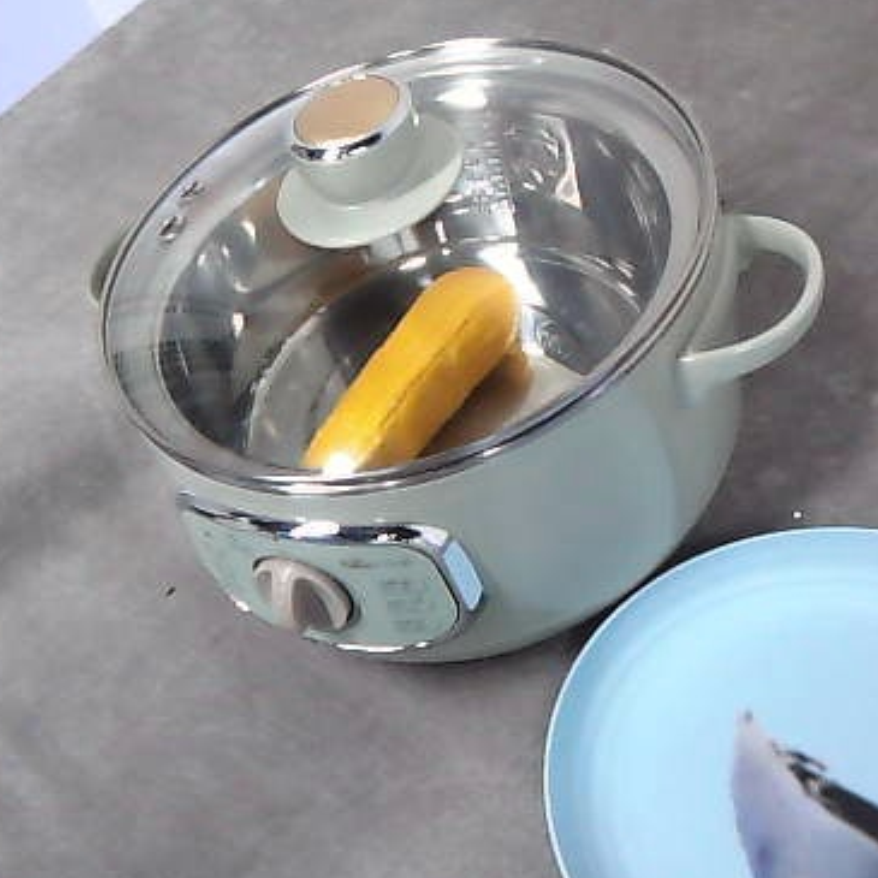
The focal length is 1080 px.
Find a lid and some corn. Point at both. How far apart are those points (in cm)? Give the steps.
Lid: pixel (537, 164), depth ≈ 46.5 cm
Corn: pixel (453, 335), depth ≈ 44.5 cm
Offset across the image ≈ 8.6 cm
Depth offset = 46.5 − 44.5 = 2.0 cm
Distance = √(offset across the image² + depth offset²) = √(8.6² + 2.0²) = 8.8 cm
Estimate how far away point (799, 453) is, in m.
0.479
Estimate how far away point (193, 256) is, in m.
0.484
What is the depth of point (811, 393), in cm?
49.5
